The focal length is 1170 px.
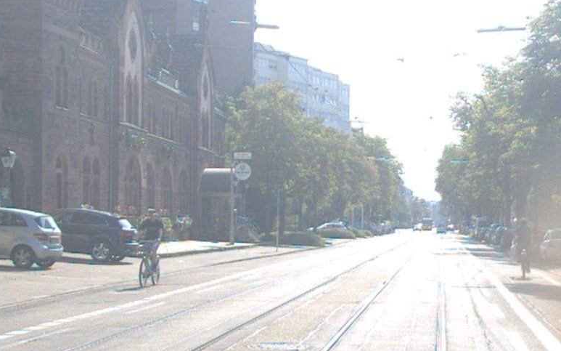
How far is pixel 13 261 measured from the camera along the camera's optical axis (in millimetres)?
38003

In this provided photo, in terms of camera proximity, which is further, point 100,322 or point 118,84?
point 118,84

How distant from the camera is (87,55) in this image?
51034 millimetres

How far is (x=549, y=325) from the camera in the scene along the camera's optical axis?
702 inches

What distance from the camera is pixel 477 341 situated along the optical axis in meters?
15.5

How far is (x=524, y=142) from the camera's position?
2371 inches

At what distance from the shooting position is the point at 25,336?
1667 cm

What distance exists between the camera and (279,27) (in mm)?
40041

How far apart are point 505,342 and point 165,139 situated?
50.6m

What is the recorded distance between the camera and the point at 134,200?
58.1 metres

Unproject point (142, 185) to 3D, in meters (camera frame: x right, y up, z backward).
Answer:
(-6.64, -0.51, -58.70)

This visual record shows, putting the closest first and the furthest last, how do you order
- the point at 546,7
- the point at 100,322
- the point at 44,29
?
the point at 100,322
the point at 546,7
the point at 44,29

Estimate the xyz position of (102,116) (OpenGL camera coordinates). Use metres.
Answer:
(-7.72, 2.44, -53.39)

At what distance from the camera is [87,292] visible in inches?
1070

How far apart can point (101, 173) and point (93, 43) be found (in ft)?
17.8

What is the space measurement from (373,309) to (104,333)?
18.9ft

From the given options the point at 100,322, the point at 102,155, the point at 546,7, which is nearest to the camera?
the point at 100,322

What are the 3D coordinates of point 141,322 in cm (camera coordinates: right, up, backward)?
(-212, -216, -1848)

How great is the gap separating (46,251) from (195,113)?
37158 millimetres

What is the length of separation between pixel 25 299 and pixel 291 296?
536 cm

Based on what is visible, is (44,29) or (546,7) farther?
(44,29)

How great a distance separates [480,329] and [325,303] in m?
5.72
